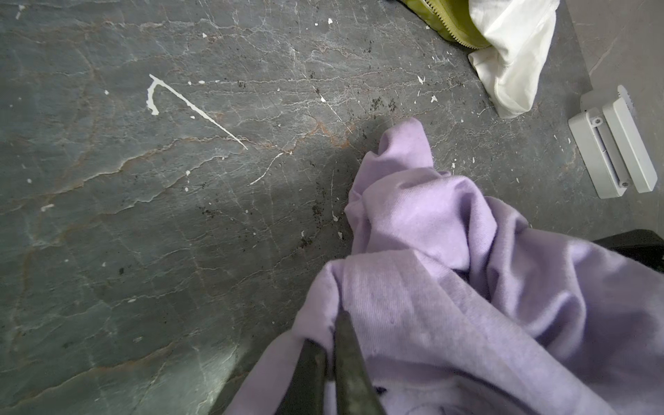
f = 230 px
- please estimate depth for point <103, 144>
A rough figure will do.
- 13 cm
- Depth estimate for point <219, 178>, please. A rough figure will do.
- 15 cm
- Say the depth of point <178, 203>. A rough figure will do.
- 14 cm
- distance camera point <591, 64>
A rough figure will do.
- 52 cm
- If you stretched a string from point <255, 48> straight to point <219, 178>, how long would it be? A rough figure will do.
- 10 cm
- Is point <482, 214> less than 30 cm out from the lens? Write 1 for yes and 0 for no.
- 1
